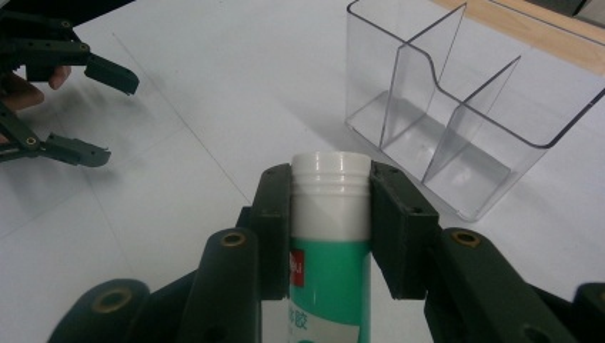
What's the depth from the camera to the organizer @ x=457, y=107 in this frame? The organizer @ x=457, y=107 sits about 15.5 cm away.
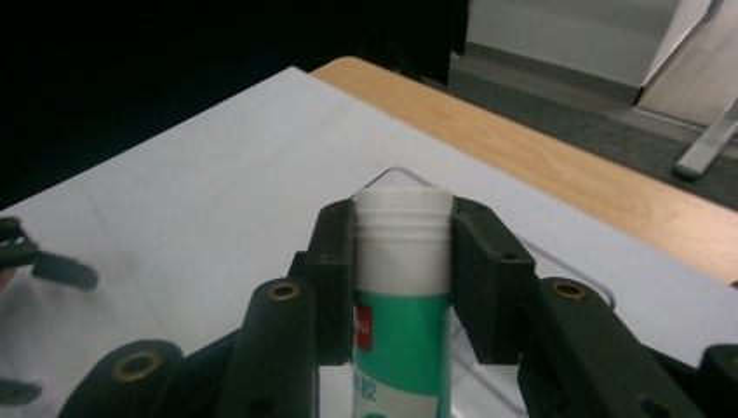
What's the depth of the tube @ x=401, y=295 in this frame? The tube @ x=401, y=295 sits about 8.8 cm away.
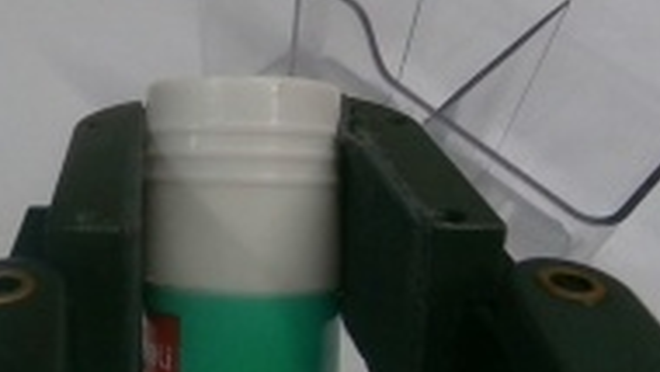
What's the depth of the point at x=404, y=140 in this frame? The point at x=404, y=140 sits about 9.5 cm away.
